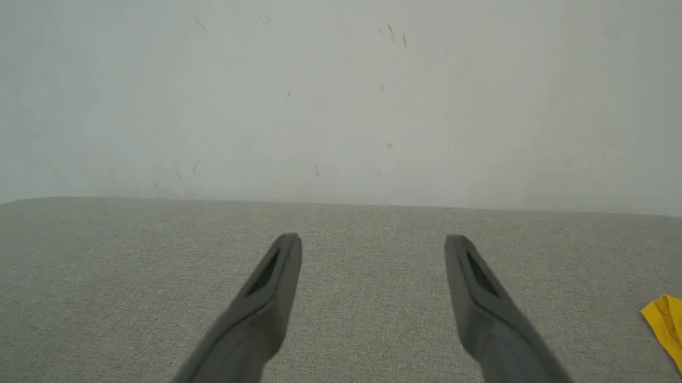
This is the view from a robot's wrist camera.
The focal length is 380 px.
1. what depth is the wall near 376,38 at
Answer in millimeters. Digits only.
508
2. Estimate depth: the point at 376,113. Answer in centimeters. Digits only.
55
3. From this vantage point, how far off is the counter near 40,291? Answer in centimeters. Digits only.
37
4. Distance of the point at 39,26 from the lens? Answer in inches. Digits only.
25
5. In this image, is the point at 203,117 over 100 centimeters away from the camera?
Nope
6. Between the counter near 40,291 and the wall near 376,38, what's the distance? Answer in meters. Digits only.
0.47
